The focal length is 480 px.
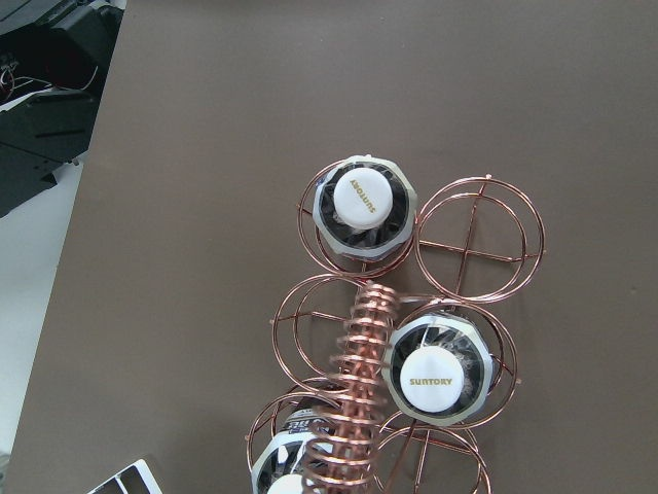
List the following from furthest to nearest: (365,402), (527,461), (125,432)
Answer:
(125,432), (527,461), (365,402)

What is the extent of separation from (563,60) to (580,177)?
0.110 m

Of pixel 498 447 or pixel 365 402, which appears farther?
pixel 498 447

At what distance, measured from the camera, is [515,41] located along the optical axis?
1.463ft

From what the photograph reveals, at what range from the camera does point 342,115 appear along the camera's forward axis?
473mm

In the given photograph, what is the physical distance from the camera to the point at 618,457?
40.1 centimetres

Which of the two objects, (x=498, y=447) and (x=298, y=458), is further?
(x=498, y=447)

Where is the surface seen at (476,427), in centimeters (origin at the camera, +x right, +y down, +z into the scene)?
(13.1, 15.8, 42.6)

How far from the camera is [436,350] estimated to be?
251mm

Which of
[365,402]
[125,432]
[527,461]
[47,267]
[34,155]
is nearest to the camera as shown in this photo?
[365,402]

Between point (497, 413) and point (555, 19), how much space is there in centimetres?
36.2

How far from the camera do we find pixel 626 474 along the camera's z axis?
0.399 meters

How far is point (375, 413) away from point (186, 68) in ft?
1.345

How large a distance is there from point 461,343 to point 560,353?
0.202 m

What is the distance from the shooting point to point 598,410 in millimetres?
407

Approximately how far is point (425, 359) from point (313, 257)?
0.223m

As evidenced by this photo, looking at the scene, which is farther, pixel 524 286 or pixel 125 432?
pixel 125 432

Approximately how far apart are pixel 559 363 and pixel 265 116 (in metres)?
0.362

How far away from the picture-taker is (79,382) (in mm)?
508

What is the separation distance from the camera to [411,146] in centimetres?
45.7

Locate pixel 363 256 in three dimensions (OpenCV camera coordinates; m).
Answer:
(0.020, 0.004, 0.288)

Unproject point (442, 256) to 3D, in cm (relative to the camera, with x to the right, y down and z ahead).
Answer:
(10.5, 0.6, 44.4)

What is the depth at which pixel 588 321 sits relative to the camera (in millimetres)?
415
